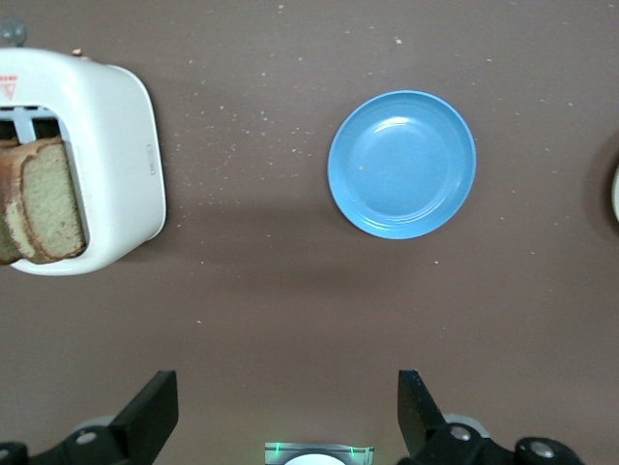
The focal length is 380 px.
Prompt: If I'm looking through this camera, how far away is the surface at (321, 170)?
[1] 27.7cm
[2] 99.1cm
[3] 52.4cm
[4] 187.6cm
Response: 3

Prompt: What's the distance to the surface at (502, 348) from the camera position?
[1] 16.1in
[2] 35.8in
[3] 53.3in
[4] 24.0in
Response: 4

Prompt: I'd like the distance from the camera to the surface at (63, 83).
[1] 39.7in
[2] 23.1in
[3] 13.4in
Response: 3

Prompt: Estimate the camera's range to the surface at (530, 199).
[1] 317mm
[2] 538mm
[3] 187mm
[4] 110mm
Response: 2

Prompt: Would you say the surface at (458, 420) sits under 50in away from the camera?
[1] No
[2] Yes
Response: 2

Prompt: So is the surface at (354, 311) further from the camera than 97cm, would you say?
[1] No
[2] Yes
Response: 1

